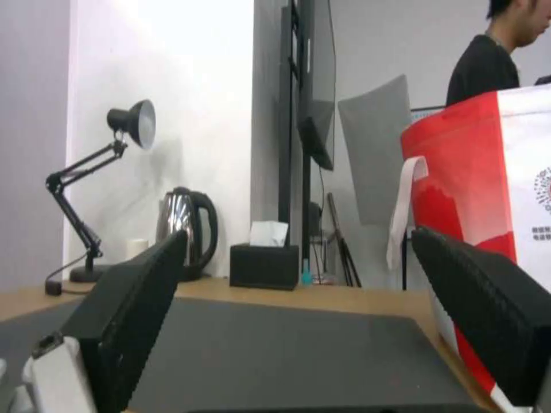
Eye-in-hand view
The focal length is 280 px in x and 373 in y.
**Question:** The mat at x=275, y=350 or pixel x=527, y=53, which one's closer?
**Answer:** mat at x=275, y=350

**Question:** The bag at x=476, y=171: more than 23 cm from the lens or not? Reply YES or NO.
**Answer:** YES

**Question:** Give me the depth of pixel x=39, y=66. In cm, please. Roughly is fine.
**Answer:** 106

